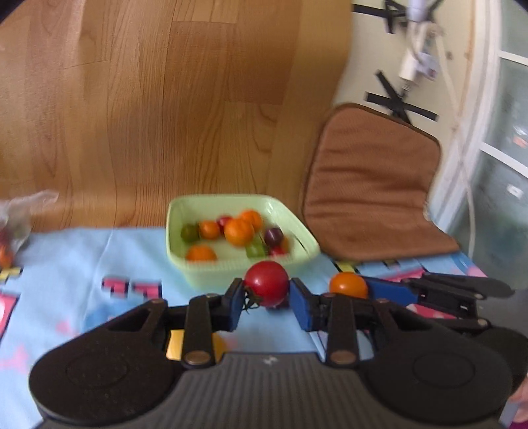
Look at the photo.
Can you tell me which is farther away, the wooden panel or the pale green basket?
Answer:
The wooden panel lies farther out.
I'm curious how wide the red tomato is.
Answer:
The red tomato: about 24 mm.
Where along the depth axis is the red tomato, counting from the camera?
Answer:
About 139 mm from the camera.
Checking: how far is the brown cushion from my camera right now?
Answer:
Its depth is about 466 mm.
